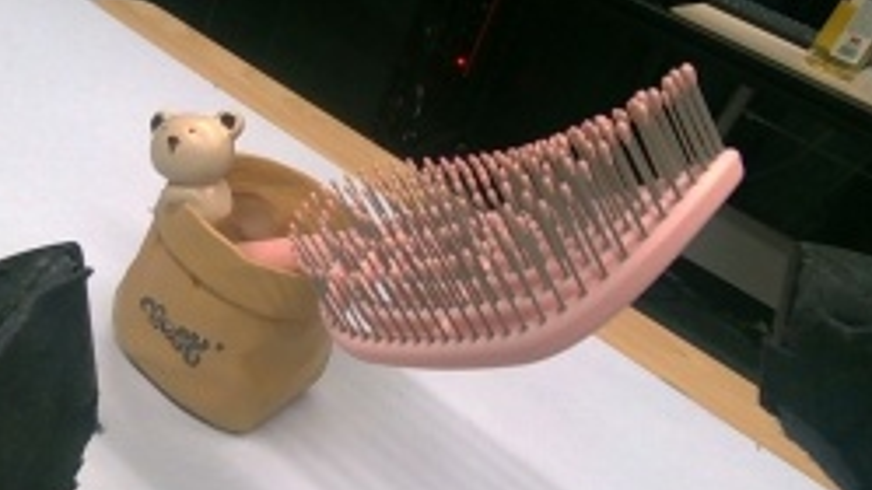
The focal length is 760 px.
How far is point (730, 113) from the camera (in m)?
1.506
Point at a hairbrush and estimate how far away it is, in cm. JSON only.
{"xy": [478, 253], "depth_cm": 16.9}
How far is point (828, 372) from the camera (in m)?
0.078
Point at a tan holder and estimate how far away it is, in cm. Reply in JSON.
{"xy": [215, 316], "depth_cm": 25.3}
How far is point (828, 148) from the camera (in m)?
1.506
